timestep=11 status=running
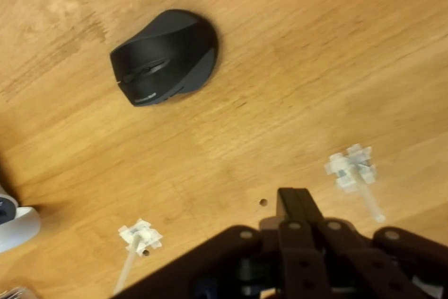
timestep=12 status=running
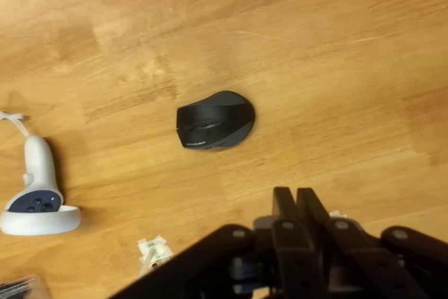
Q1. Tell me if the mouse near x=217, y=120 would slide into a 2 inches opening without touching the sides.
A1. No

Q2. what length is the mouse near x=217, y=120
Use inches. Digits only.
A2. 4

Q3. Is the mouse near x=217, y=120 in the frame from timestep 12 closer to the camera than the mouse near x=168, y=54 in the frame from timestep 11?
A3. No

